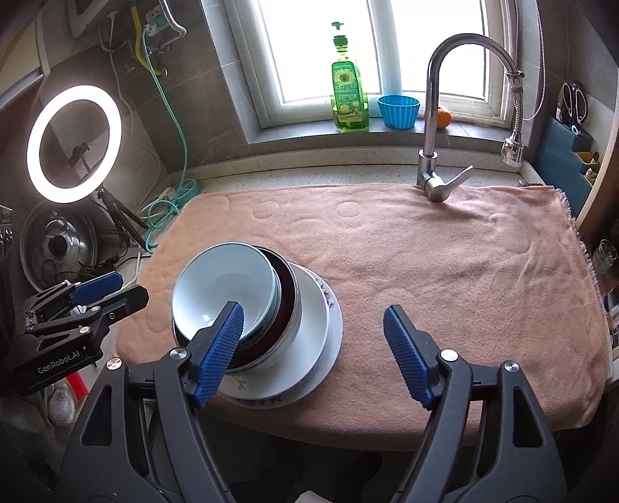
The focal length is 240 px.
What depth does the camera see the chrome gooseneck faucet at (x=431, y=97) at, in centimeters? The camera is separated from the chrome gooseneck faucet at (x=431, y=97) by 30.0cm.
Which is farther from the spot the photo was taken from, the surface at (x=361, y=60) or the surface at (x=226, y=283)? Of the surface at (x=361, y=60) and the surface at (x=226, y=283), the more remote from the camera is the surface at (x=361, y=60).
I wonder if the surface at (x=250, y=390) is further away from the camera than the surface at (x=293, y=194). Nope.
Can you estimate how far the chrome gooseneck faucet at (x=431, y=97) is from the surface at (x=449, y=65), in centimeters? A straight line from the surface at (x=449, y=65) to the chrome gooseneck faucet at (x=431, y=97) would be 38.5cm long.
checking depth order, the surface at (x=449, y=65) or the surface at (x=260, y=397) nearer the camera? Between the surface at (x=449, y=65) and the surface at (x=260, y=397), the one that comes first in depth is the surface at (x=260, y=397).
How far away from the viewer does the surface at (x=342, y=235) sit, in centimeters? The camera's distance to the surface at (x=342, y=235) comes out to 38.6cm.
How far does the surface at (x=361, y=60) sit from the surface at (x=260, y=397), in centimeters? distance from the surface at (x=260, y=397) to the surface at (x=361, y=60) is roughly 74.2cm
